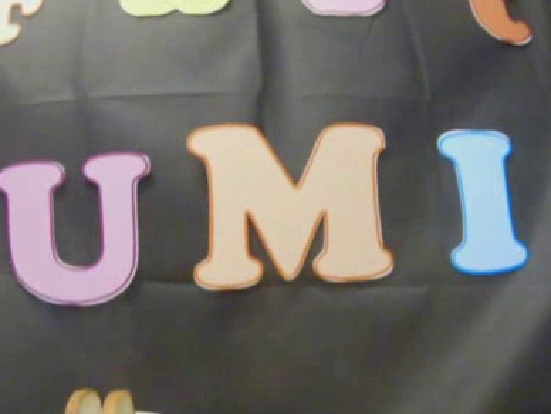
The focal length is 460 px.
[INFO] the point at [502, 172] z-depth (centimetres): 87.3
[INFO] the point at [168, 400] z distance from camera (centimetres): 73.9
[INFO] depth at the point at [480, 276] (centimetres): 82.4
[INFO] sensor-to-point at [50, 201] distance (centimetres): 79.2
